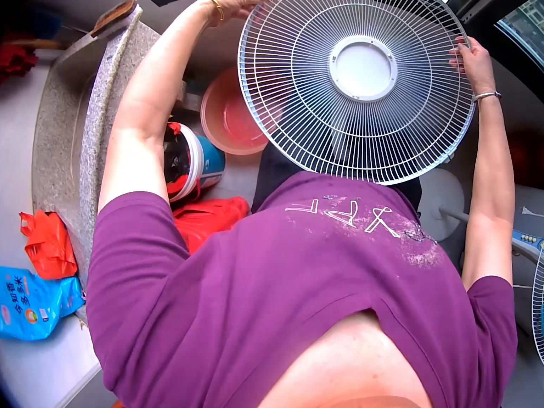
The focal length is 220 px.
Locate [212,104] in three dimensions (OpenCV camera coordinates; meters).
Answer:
(-0.284, -0.459, 0.917)

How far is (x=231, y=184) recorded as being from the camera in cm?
111.1

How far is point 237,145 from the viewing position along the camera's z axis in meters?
1.036

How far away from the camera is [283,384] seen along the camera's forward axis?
0.105 m

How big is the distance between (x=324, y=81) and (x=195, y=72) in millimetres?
957

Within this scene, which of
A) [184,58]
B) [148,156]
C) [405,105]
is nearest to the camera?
[148,156]

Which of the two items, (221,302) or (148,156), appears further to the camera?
(148,156)

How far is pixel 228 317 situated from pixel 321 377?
7.7cm

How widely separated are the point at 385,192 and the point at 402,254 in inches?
6.89

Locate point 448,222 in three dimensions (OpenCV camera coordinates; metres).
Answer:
(0.851, 0.083, 0.806)

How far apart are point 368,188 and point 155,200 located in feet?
0.991

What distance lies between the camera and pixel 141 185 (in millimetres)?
182

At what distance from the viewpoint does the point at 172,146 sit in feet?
2.320

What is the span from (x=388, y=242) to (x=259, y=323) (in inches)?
5.74

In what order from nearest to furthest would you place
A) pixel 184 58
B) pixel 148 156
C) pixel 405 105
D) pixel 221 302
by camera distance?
pixel 221 302 < pixel 148 156 < pixel 184 58 < pixel 405 105

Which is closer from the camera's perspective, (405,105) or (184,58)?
(184,58)

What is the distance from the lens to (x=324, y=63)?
0.340 meters

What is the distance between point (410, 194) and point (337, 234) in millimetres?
350

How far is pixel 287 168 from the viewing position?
0.450 meters

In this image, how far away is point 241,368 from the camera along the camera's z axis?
4.22 inches

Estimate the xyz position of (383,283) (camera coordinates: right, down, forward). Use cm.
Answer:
(9.5, 6.9, 16.2)

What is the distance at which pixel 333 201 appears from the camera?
0.251 m
